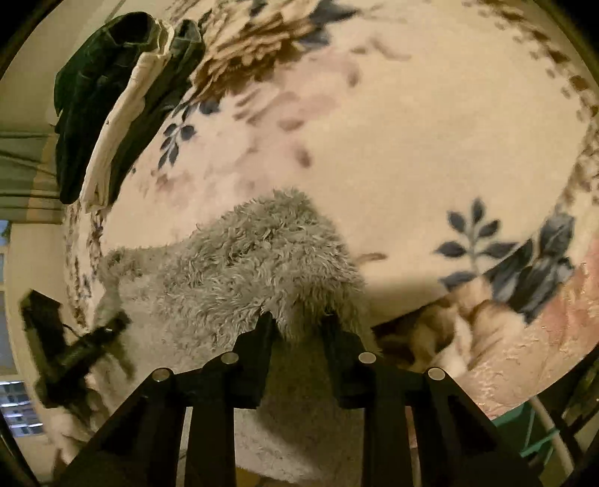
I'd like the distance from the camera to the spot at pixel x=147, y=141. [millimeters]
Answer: I'd say 234 millimeters.
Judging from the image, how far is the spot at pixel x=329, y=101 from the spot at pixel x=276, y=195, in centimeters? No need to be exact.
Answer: Straight line: 7 centimeters.
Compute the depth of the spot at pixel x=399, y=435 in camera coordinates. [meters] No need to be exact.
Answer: Approximately 0.04 meters.
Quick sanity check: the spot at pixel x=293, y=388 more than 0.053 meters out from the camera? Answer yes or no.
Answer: yes
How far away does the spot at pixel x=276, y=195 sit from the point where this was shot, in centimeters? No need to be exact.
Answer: Maybe 14 centimeters.
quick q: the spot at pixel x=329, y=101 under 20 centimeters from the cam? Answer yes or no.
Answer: yes
